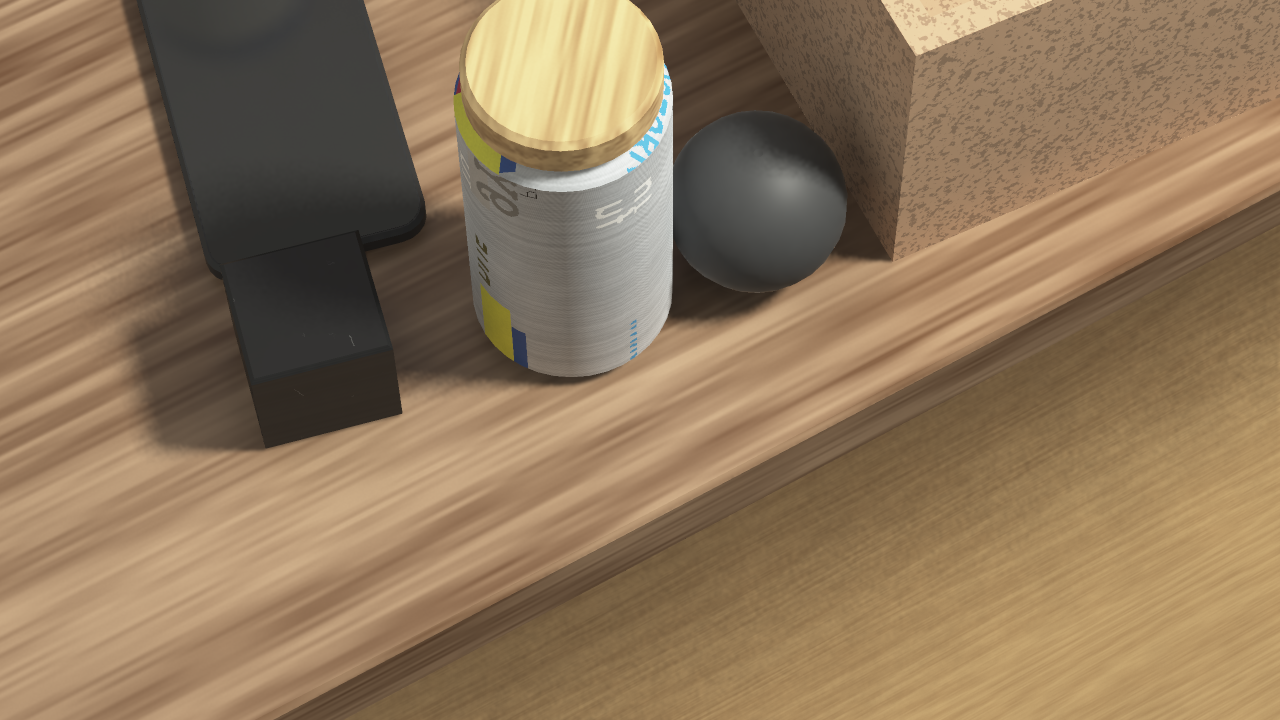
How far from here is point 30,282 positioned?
111.4 cm

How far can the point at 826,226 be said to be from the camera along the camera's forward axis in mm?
1075

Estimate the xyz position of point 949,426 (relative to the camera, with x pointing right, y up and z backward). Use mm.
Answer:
(192, -41, -2121)

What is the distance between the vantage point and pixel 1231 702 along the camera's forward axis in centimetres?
203.1

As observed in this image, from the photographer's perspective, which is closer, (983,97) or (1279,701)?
(983,97)

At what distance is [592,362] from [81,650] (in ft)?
0.599

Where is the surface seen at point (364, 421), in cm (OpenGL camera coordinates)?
(-8.7, -2.0, -108.5)

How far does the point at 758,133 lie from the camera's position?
1071 mm

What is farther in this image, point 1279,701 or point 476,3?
point 1279,701

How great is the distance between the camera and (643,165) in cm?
99.7

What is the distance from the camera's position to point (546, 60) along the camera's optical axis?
3.241 ft

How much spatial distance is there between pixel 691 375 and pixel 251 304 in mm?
144

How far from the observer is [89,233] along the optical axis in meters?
1.122

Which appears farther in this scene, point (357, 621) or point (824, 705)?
point (824, 705)

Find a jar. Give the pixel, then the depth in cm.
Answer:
(567,181), 98.9 cm

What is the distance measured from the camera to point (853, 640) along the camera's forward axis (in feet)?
6.732

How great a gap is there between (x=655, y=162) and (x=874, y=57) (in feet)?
0.287

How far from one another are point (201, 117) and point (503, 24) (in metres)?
0.176
